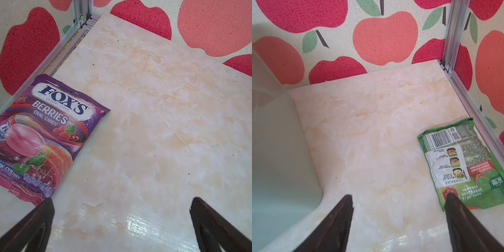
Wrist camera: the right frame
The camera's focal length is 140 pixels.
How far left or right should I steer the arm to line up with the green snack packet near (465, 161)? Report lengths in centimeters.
Right: 12.2 cm
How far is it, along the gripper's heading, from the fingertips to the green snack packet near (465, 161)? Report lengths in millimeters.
About 133 mm
